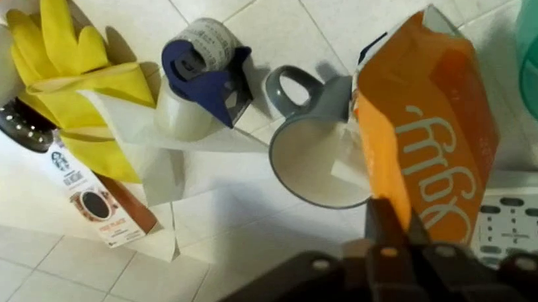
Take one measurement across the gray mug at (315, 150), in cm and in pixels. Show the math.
Actual size ≈ 12.0 cm
Opposite edges: (303, 71), (324, 207)
Size in pixels = √((324 - 303)² + (207 - 71)²) = 138 px
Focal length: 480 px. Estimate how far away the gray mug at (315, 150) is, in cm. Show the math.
Distance = focal length · actual size / size in pixels = 480 · 12.0 / 138 = 41.7 cm
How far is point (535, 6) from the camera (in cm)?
27.9
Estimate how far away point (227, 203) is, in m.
0.614
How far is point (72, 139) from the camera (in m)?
0.532
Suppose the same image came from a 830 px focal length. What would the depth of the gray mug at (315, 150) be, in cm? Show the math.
Distance = focal length · actual size / size in pixels = 830 · 12.0 / 138 = 72.2 cm
